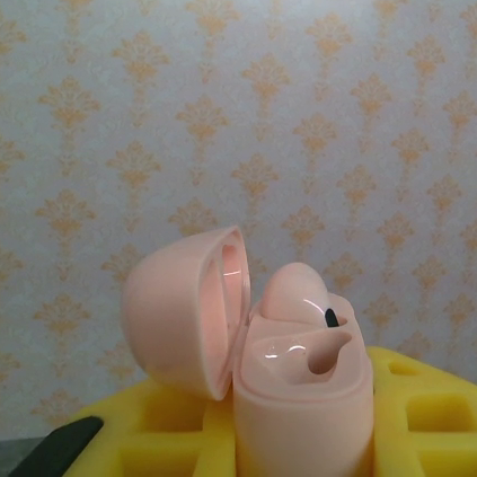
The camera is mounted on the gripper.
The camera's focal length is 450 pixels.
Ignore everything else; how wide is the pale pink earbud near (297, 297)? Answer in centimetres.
1.2 centimetres
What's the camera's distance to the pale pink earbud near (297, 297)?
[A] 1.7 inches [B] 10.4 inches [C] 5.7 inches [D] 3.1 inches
[D] 3.1 inches
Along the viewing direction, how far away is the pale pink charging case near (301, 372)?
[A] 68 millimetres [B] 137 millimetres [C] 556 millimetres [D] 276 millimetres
[A] 68 millimetres
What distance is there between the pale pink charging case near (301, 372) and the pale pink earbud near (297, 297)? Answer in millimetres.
15 millimetres
